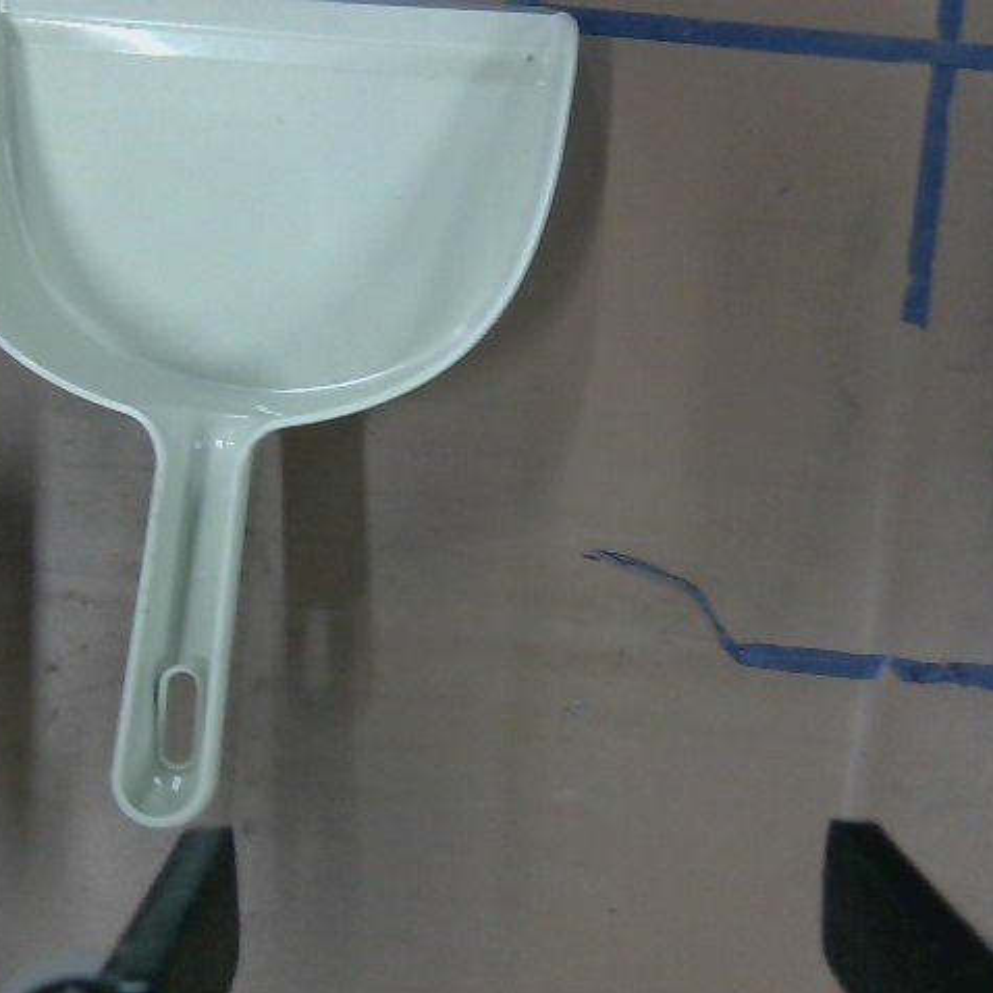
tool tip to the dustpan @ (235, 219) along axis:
235 mm
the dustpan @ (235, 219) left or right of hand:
Left
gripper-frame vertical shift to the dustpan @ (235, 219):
142 mm up
